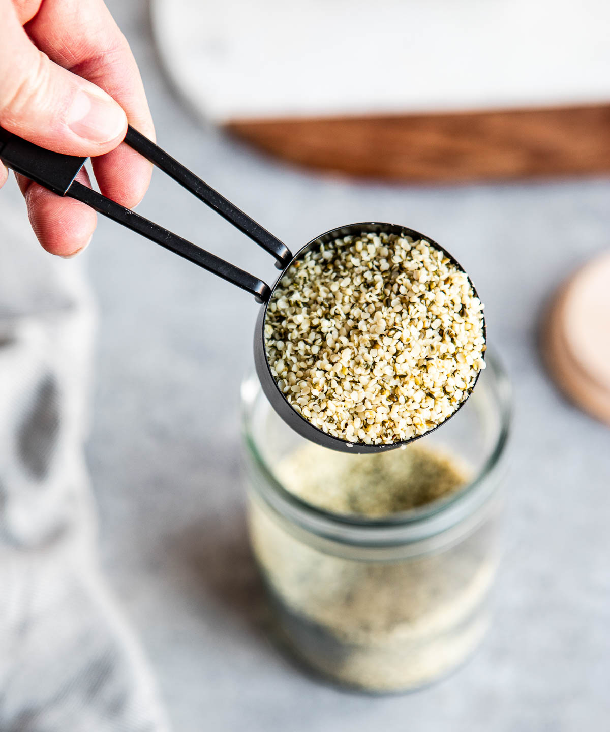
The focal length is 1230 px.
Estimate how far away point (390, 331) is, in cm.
32.9
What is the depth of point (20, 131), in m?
0.329
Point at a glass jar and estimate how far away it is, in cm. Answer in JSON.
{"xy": [385, 560], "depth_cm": 39.1}
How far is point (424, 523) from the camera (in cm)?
37.4
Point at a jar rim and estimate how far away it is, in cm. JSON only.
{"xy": [393, 522], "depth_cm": 36.9}
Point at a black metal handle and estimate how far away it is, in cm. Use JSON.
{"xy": [208, 196], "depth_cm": 32.4}
